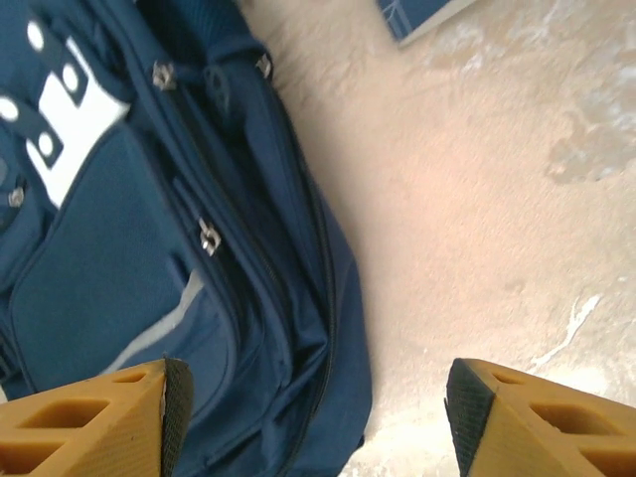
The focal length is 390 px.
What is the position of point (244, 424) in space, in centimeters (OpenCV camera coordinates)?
(-3.9, 9.7, 20.0)

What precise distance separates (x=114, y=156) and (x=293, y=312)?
0.444 ft

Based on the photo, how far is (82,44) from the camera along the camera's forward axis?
206 mm

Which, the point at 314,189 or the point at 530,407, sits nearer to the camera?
the point at 530,407

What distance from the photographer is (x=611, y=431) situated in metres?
0.06

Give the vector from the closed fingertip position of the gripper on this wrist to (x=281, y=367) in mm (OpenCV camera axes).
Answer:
(-19, 27, 92)

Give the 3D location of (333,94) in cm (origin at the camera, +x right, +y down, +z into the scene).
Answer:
(0.8, -8.4, 22.9)

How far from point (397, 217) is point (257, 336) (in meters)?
0.10

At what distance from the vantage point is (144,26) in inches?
7.71

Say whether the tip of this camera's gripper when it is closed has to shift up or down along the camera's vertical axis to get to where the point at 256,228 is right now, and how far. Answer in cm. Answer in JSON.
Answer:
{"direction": "up", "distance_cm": 4.0}

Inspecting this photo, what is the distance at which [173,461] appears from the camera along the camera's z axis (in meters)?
0.09

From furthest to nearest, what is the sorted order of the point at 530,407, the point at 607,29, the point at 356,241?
the point at 356,241, the point at 607,29, the point at 530,407

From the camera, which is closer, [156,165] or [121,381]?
[121,381]

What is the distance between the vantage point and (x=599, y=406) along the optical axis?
6.8cm

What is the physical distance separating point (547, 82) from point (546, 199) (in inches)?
2.17

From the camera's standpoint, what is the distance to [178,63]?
20.1 cm

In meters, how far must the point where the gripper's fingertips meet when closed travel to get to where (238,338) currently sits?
0.10

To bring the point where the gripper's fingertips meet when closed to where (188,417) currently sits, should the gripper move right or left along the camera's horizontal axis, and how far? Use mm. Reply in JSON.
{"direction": "left", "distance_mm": 33}

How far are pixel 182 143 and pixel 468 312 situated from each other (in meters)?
0.17

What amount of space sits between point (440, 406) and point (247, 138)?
18.5 centimetres

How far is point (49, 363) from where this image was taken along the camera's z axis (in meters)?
0.29

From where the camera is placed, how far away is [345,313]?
0.22 meters

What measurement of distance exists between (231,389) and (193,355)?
28 mm

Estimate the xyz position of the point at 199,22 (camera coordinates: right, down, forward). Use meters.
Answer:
(-0.063, -0.112, 0.200)

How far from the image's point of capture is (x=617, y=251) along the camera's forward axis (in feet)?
0.59

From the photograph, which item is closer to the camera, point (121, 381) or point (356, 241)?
point (121, 381)

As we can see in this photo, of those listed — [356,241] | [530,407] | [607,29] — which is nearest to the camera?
[530,407]
